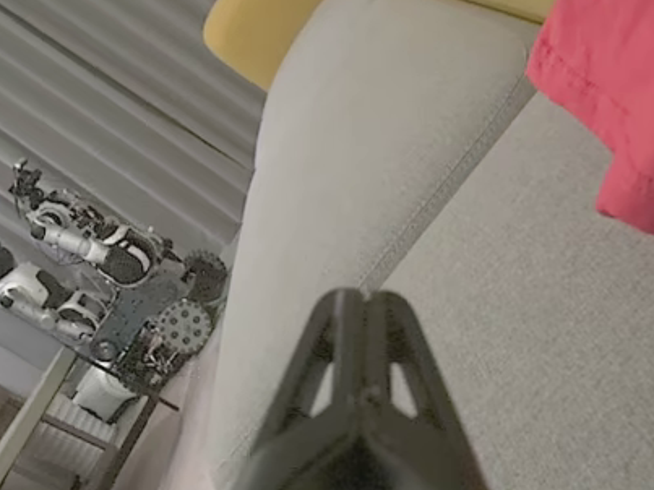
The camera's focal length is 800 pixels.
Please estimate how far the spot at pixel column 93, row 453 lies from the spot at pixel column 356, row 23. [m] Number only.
2.506
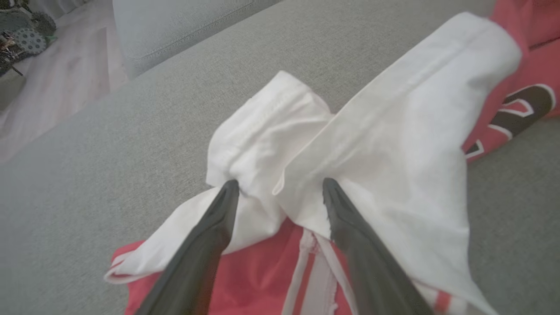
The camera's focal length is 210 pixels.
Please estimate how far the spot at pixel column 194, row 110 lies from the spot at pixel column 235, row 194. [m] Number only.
0.151
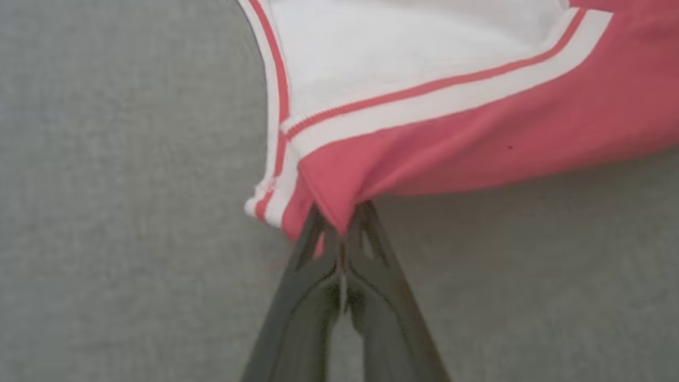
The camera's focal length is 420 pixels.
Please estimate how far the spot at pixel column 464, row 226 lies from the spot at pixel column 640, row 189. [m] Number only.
0.085
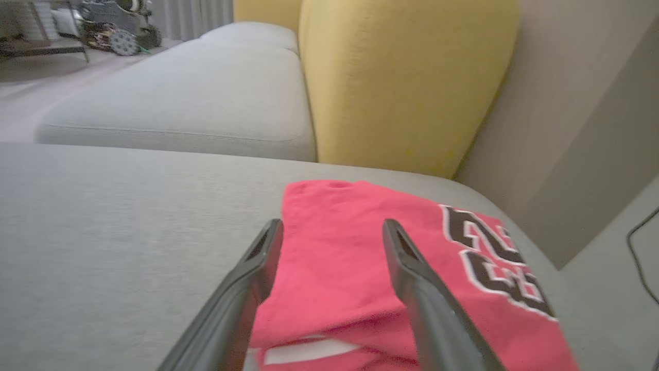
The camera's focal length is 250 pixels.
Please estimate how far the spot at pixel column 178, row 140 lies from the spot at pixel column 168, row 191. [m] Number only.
0.267
